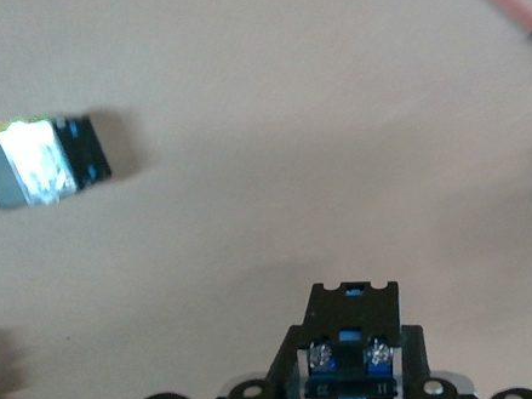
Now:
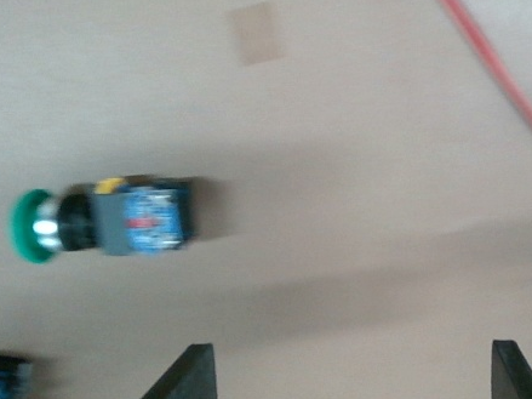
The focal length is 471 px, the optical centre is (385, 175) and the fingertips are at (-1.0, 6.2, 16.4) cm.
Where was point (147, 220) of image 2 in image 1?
[37, 164]
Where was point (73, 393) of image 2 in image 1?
[37, 361]
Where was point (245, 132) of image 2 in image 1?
[131, 48]
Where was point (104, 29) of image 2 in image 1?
out of view
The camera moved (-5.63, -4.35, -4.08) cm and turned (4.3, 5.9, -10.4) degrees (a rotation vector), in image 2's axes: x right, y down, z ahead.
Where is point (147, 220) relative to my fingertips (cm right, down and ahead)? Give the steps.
In image 1: (37, 164)
Lens distortion: small
With the camera's turn undone = (37, 164) rotated by (-4.3, -5.9, 10.4) degrees = (-37, 127)
Disparity in x = -37 - 147 = -184 px
Pixels from centre = -37 - 385 = -422 px
Depth = (focal length * move right - pixels from centre * move ahead) / disparity = (471 * (-5.63) - (-422) * (-4.08)) / (-184) = (-2651.73 - 1721.76) / (-184) = -4373.49 / (-184) = 23.8 cm
Right of the camera = (x - centre x) * depth / focal length = (147 - 385) * 23.8 / 471 = -12.0 cm
Down from the camera = (y - centre y) * depth / focal length = (220 - 175) * 23.8 / 471 = 2.3 cm
From the fingertips = (right, down, depth) - fingertips = (-12.0, 2.3, 23.8) - (-1.0, 6.2, 16.4) = (-11.0, -3.9, 7.4) cm
Between the fingers? no
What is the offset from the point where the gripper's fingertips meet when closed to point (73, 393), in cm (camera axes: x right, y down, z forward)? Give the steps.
In image 1: (37, 361)
Lens distortion: small
With the camera's turn undone = (37, 361) rotated by (-4.3, -5.9, 10.4) degrees = (-93, 343)
Disparity in x = -93 - 73 = -166 px
Pixels from centre = -93 - 385 = -478 px
Depth = (focal length * move right - pixels from centre * move ahead) / disparity = (471 * (-5.63) - (-478) * (-4.08)) / (-166) = (-2651.73 - 1950.24) / (-166) = -4601.97 / (-166) = 27.7 cm
Right of the camera ~ -18.6 cm
Down from the camera ~ 13.0 cm
From the fingertips = (right, down, depth) - fingertips = (-18.6, 13.0, 27.7) - (-1.0, 6.2, 16.4) = (-17.6, 6.8, 11.3) cm
Between the fingers? no
